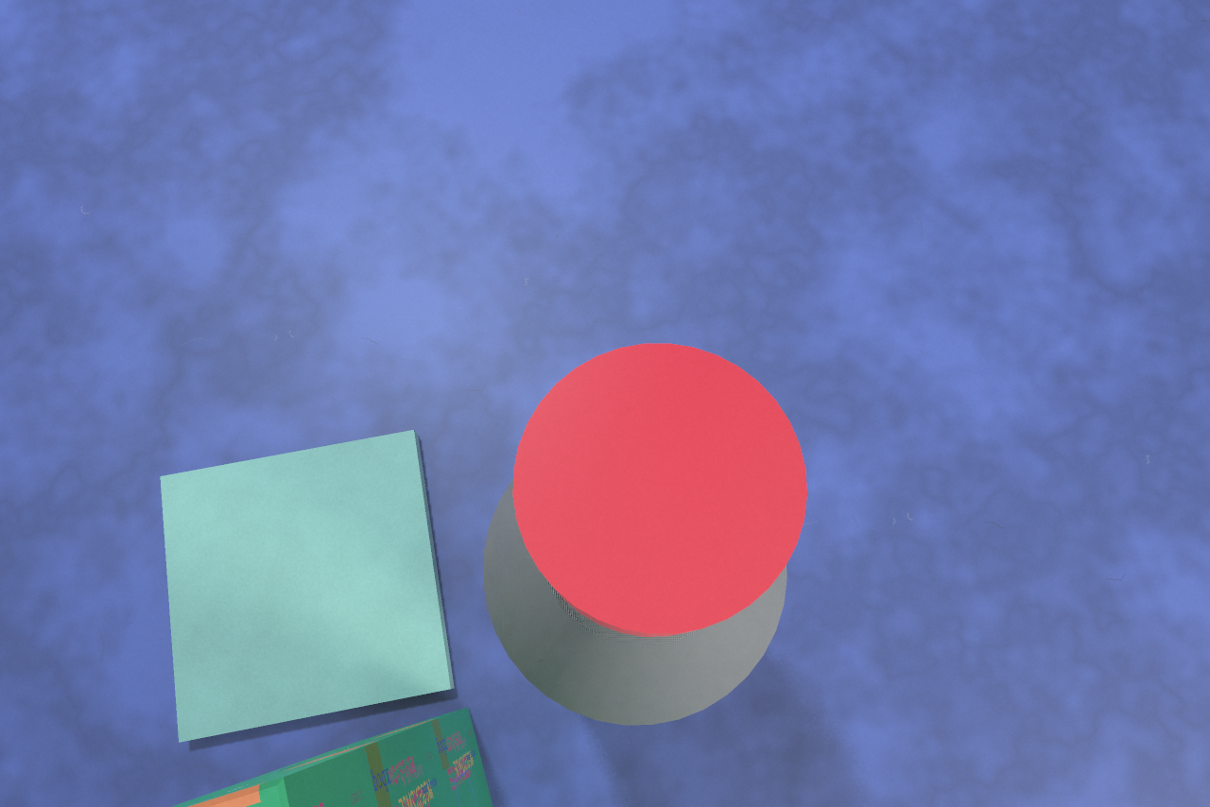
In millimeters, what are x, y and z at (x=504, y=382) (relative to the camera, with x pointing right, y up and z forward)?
(-36, 8, 339)

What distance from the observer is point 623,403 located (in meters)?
0.098

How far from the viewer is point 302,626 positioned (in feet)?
1.019

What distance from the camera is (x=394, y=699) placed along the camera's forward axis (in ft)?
0.999

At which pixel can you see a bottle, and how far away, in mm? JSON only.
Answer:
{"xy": [646, 534], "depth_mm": 95}

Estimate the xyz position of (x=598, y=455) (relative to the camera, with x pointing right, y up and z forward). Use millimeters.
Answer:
(-1, -5, 97)

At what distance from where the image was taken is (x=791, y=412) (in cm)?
33.6

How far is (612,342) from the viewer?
1.126ft

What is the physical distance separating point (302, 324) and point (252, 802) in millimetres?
237

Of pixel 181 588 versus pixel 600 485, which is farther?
pixel 181 588

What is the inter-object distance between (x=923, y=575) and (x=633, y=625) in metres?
0.255

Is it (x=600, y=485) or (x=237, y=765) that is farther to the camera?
(x=237, y=765)

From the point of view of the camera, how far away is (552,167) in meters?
0.361

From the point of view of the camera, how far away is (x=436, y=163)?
0.362 metres

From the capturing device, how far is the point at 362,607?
312 mm

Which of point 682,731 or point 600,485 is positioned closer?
point 600,485

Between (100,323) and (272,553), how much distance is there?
0.112 meters

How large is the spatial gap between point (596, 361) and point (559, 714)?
237 mm
